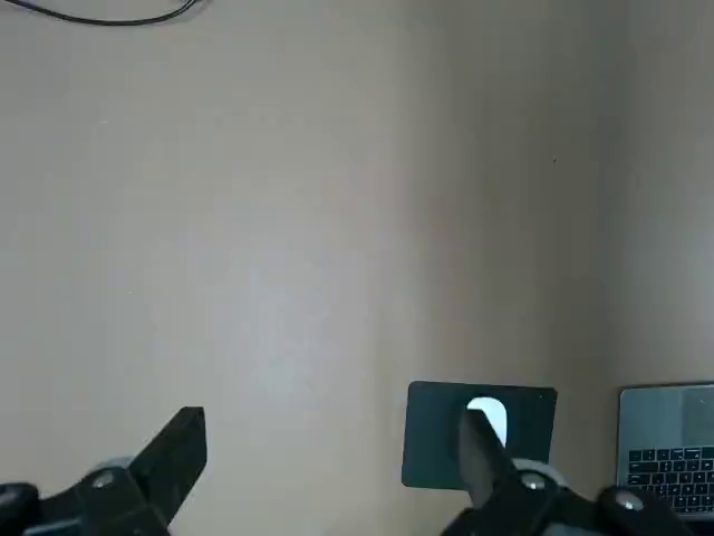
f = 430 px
Find the distance between the surface at (334, 478) and the camera.
Options: 1.185m | 0.623m
-> 0.623m
Along the viewing direction, how far away is the surface at (218, 49)?
Options: 0.538m | 0.792m
-> 0.538m
Depth reading at the surface at (452, 409)?
Options: 0.848m | 0.602m
-> 0.602m
What distance separates the surface at (218, 49) from the surface at (452, 409)?
Options: 0.935m | 0.205m | 0.340m | 0.564m
-> 0.564m
Any idea how far the surface at (334, 478) is from the surface at (558, 134)?
Options: 0.560m | 2.659m | 1.220m | 5.796m
-> 0.560m
